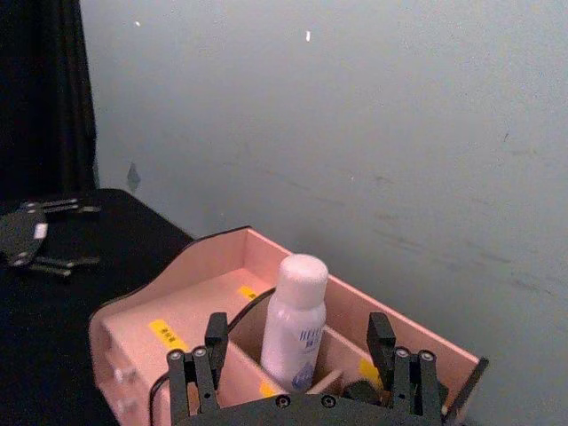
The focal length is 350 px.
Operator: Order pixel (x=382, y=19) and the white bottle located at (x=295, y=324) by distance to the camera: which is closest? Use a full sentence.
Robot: Between pixel (x=382, y=19) and the white bottle located at (x=295, y=324), the one closer to the camera is the white bottle located at (x=295, y=324).
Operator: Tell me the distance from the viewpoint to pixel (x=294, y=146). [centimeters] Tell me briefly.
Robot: The z-distance from the camera to pixel (x=294, y=146) is 47.7 cm.
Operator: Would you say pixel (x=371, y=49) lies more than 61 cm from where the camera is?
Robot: no
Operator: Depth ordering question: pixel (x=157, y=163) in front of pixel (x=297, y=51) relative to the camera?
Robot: no
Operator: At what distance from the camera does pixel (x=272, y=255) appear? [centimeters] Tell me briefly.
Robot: Pixel (x=272, y=255) lies at roughly 40.3 cm from the camera.
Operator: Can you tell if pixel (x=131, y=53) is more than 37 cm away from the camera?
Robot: yes
